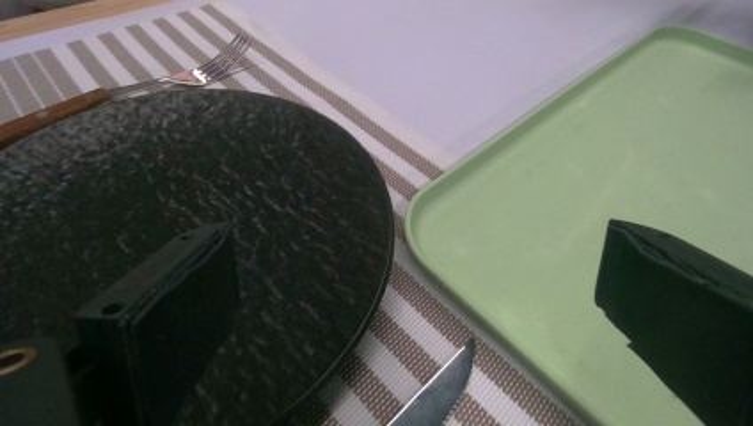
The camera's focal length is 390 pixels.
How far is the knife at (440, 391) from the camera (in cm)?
14.8
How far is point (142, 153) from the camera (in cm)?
21.3
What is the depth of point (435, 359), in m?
0.17
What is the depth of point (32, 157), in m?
0.20
